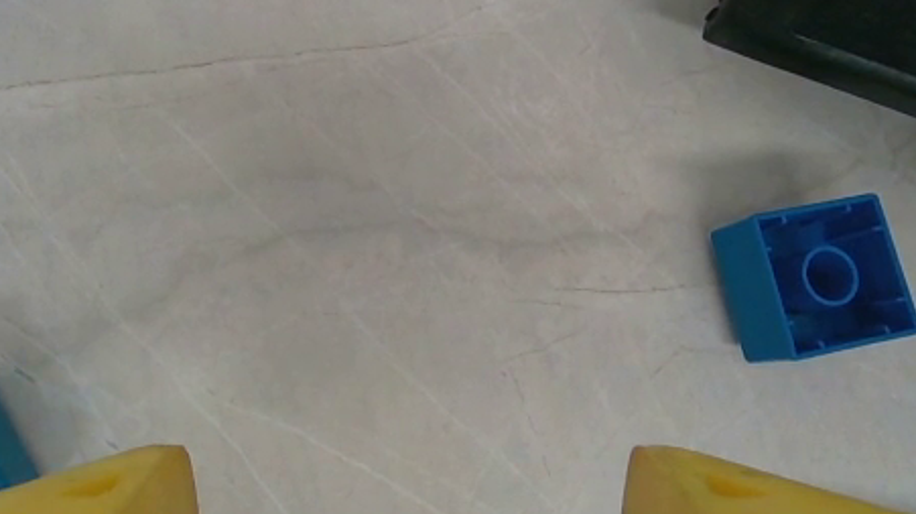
**If you had to nudge the blue lego near (815, 287) into the gripper's reach, which direction, right or left, in the camera frame would you nudge it?**
left

**If the gripper must avoid moving toward the blue lego near (815, 287), should it shift right or left in the camera image?**
left

